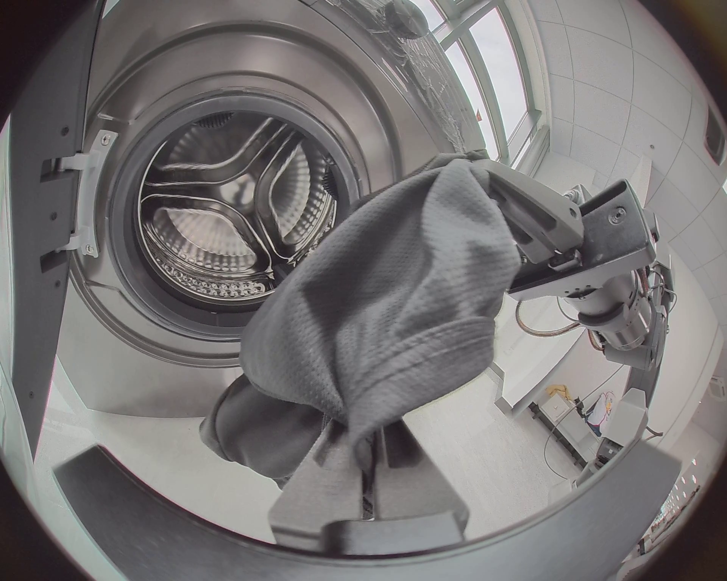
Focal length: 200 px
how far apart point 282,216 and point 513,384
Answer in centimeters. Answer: It comes to 199.8 cm.
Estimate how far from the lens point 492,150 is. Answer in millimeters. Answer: About 1439 mm from the camera.
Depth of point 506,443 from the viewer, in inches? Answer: Point 506,443 sits about 35.9 in away.
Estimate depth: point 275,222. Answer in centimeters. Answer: Its depth is about 49.2 cm.
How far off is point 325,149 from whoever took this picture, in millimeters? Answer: Depth: 197 mm.
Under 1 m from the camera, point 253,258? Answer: Yep
